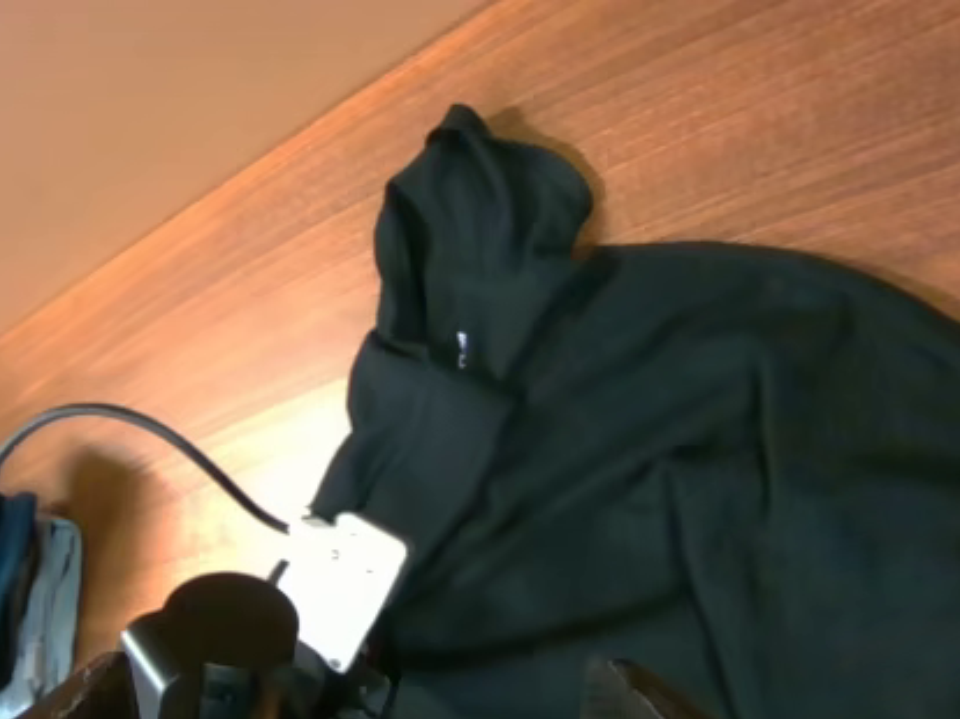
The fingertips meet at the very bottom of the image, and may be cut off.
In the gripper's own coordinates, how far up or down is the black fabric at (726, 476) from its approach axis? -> Down: 11.9 centimetres.
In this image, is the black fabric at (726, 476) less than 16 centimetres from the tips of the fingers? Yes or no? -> No.
